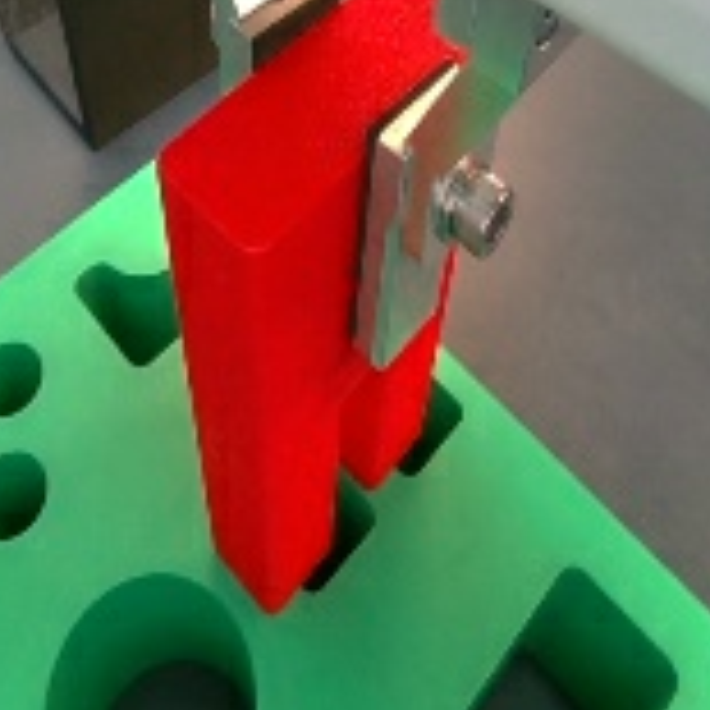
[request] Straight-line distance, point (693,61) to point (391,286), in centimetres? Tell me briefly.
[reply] Measured point to point, point (693,61) and point (391,286) are 6.5cm apart.
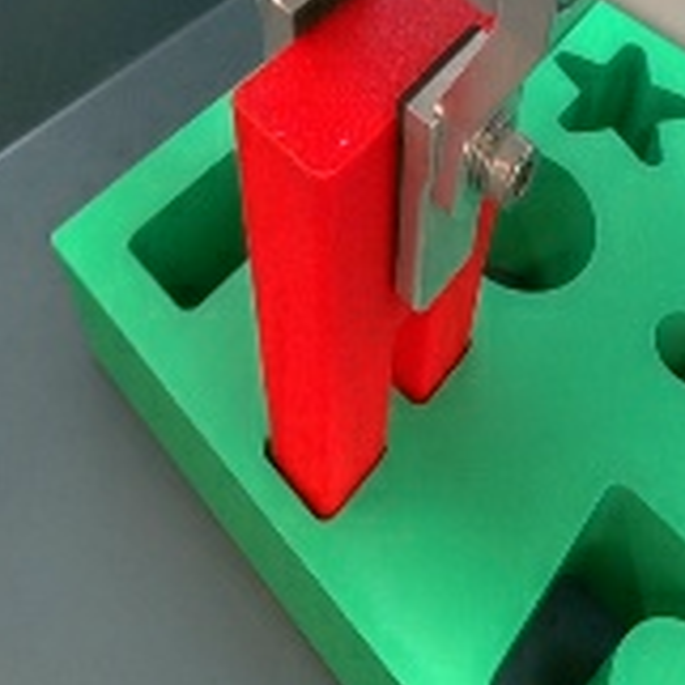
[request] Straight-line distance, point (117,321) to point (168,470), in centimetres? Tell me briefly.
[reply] Measured point to point, point (117,321) and point (168,470) are 5.1cm apart.
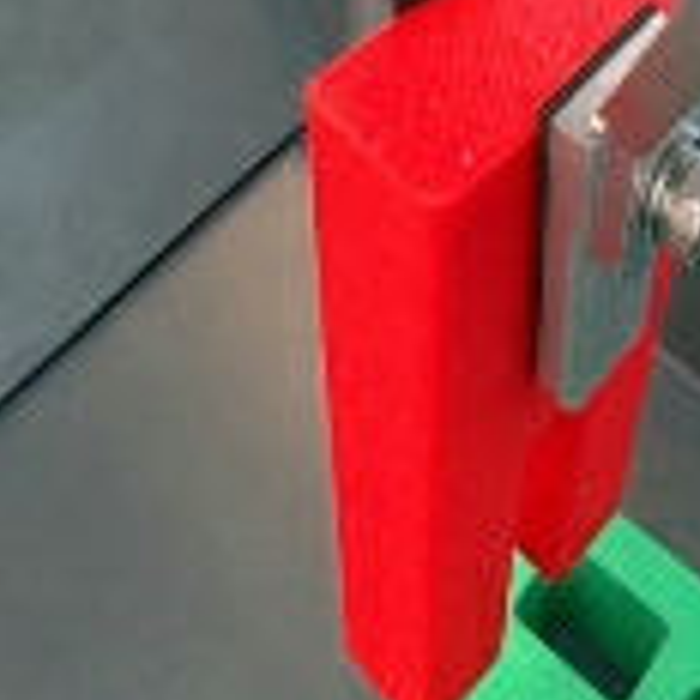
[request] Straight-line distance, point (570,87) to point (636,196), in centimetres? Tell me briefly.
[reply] Measured point to point, point (570,87) and point (636,196) are 1.5cm apart.
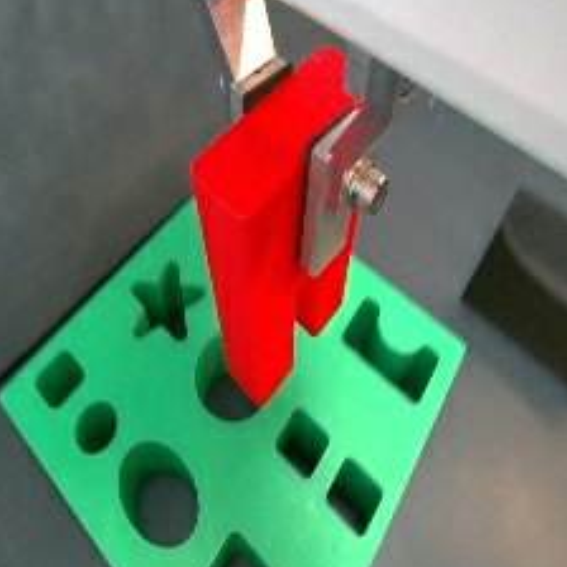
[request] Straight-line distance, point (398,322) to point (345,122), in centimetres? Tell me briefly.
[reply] Measured point to point, point (398,322) and point (345,122) are 19.8cm apart.
